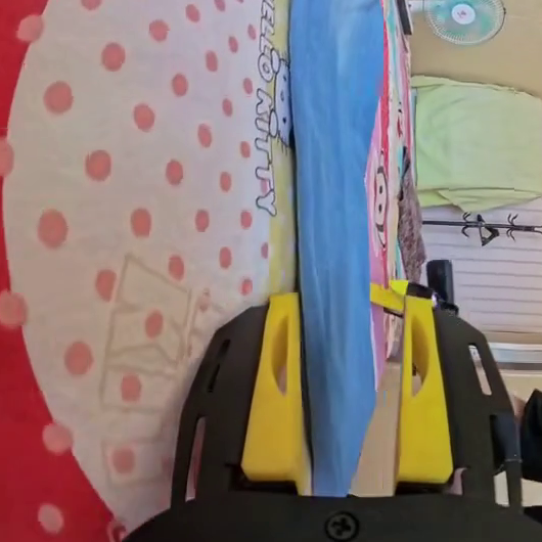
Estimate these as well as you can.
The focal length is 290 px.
Point (539, 143) is how far from point (468, 168) (metres)? A rough figure will do.
0.8
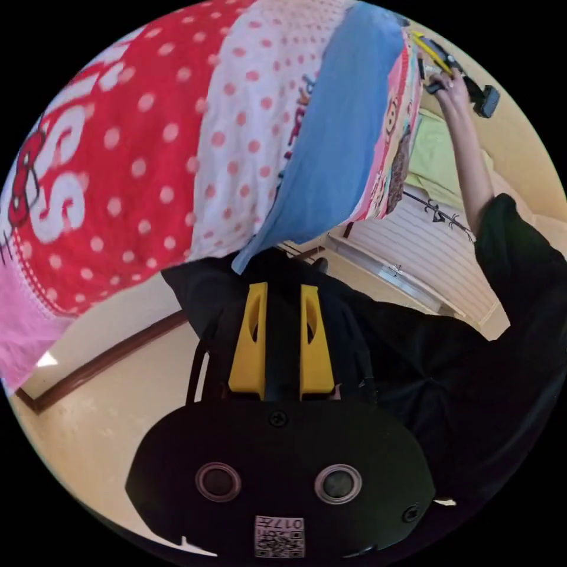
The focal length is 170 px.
Point (325, 166) is how far from point (176, 227) (metres)? A rough figure will do.
0.2
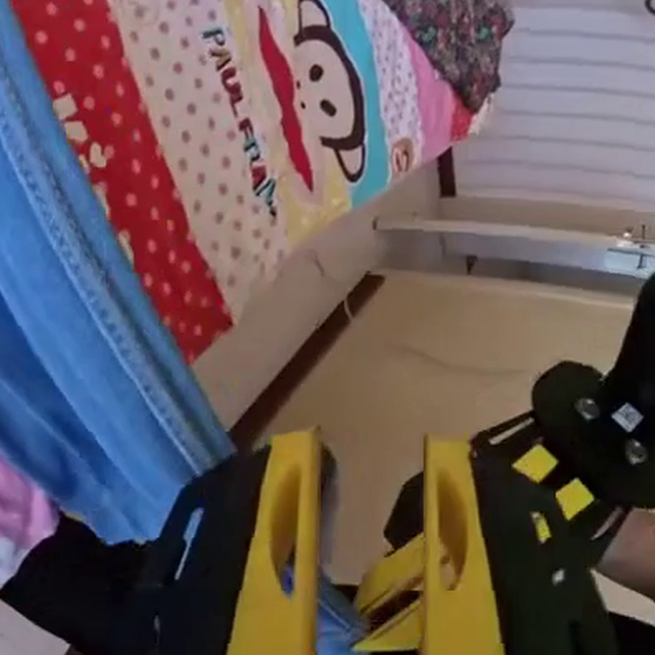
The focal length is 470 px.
Point (277, 331) is how far from point (515, 53) (metres)? A rough figure will do.
1.8
